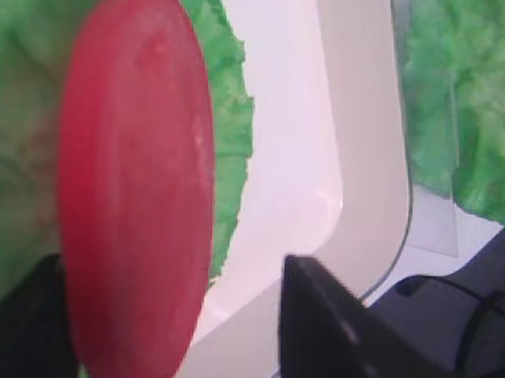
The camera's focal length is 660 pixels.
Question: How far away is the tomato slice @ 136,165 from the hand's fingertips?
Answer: 2.3 cm.

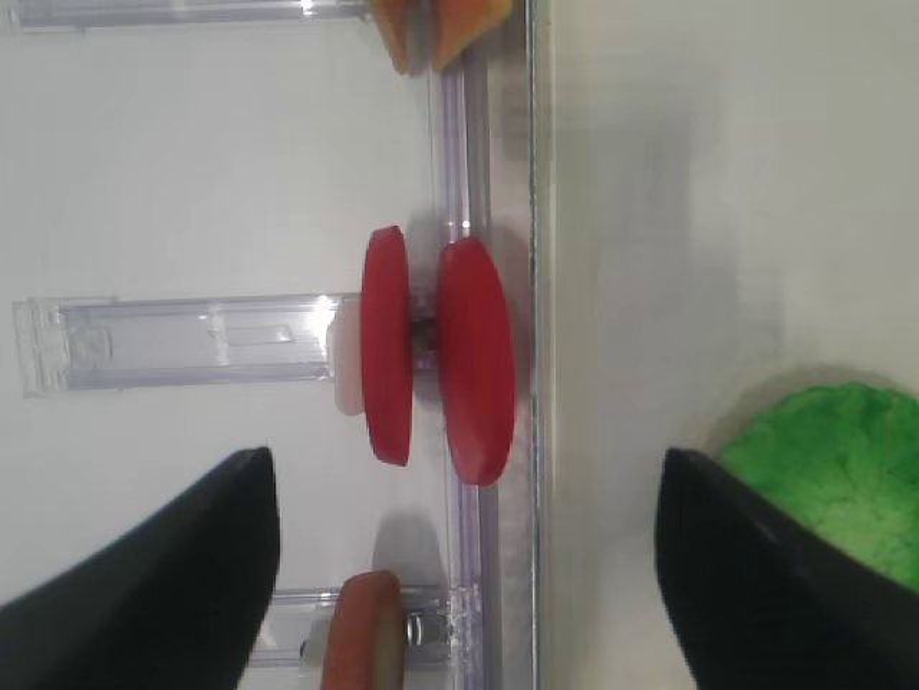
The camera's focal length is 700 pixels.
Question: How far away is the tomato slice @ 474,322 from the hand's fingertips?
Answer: 9.1 cm.

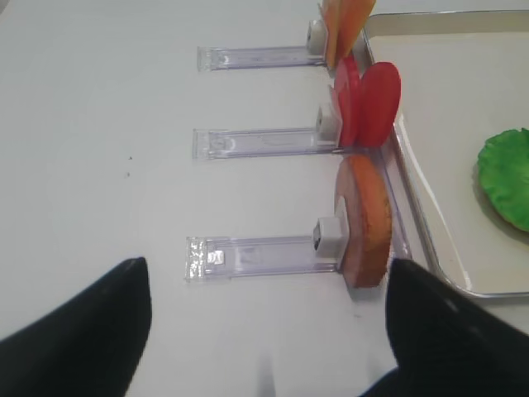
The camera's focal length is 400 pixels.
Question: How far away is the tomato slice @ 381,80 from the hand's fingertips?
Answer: 28.4 cm.

